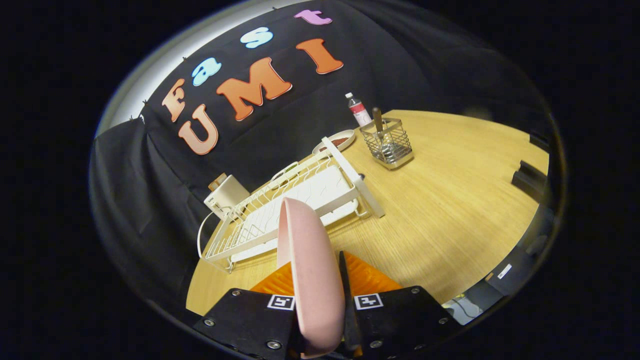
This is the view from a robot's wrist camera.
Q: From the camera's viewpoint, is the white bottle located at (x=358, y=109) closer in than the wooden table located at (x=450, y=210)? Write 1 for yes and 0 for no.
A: 0
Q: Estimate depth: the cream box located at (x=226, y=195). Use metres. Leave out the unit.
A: 0.571
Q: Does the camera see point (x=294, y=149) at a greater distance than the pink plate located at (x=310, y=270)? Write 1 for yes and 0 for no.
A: 1
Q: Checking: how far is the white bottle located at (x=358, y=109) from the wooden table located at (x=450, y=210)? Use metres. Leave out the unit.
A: 0.565
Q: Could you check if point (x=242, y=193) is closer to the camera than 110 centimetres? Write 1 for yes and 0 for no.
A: 1
